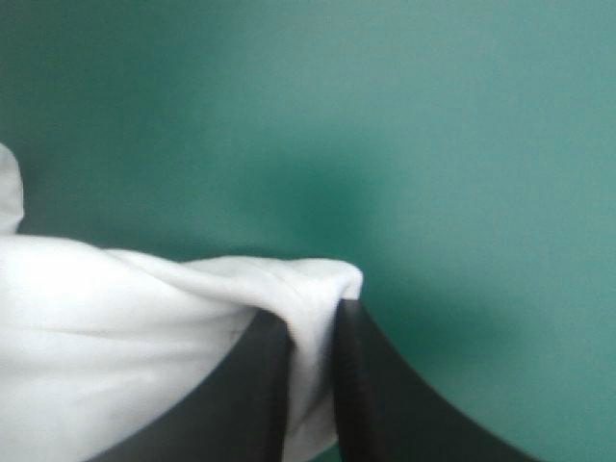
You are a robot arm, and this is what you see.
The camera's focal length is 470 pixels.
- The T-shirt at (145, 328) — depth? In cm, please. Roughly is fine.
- approx. 12 cm
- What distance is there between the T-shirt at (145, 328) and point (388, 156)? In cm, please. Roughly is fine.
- approx. 7 cm
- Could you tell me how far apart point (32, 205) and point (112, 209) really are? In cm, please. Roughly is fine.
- approx. 2 cm
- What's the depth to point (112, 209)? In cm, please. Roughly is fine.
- approx. 12 cm
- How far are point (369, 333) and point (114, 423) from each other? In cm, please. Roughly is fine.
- approx. 7 cm
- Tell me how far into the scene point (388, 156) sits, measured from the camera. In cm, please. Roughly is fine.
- approx. 11 cm
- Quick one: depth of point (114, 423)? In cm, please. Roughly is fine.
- approx. 12 cm
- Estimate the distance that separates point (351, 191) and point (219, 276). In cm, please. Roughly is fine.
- approx. 4 cm
